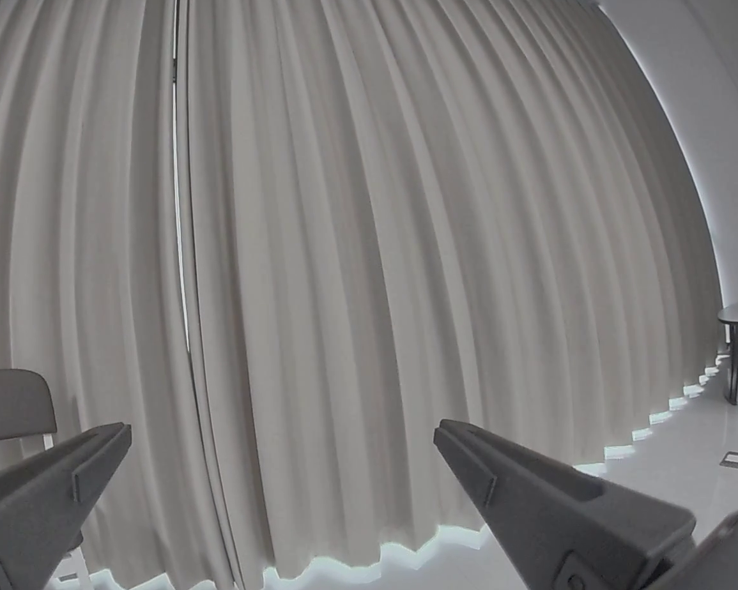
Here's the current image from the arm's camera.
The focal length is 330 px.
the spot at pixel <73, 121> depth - 76.9 cm.
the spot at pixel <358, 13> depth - 119.0 cm.
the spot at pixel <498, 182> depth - 125.3 cm.
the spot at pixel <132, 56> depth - 83.8 cm.
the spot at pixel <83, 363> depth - 72.6 cm.
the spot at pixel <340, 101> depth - 108.4 cm.
